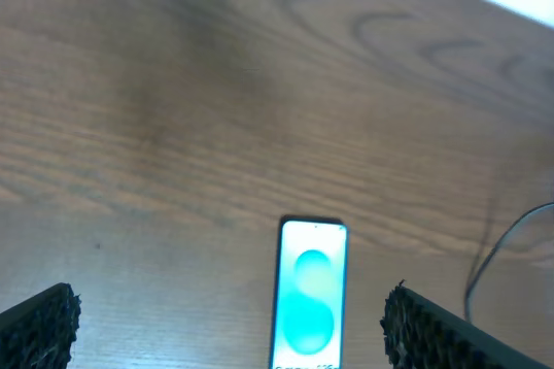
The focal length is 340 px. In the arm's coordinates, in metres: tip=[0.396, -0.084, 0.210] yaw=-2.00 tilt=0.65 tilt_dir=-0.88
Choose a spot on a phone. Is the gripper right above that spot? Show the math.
Phone: at (312, 237)
Going straight down, the gripper lands at: (155, 251)
Error right in the image ~ 0.154 m
Error up in the image ~ 0.012 m
Image right, in the arm's axes = (cos(yaw), sin(yaw)) = (cos(-2.00), sin(-2.00)) = (-0.416, -0.909)
Image up, in the arm's axes = (-sin(yaw), cos(yaw)) = (0.909, -0.416)
Move = error right * image right + error up * image up = 0.154 * (-0.416, -0.909) + 0.012 * (0.909, -0.416) = (-0.053, -0.145) m
Goal = tip + move = (0.396, -0.084) + (-0.053, -0.145) = (0.343, -0.229) m
Length of the move = sqrt((-0.053)**2 + (-0.145)**2) = 0.154 m
Lined up (within 0.02 m)? 0.154 >= 0.02, so no
